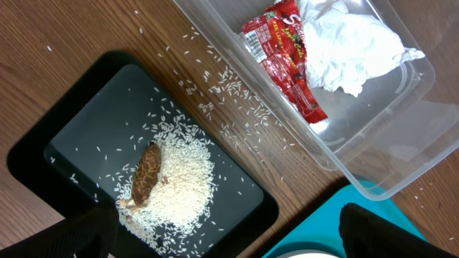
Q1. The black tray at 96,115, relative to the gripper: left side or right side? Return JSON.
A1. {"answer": "left"}

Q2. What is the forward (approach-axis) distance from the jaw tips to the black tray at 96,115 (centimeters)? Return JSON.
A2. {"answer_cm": 19.0}

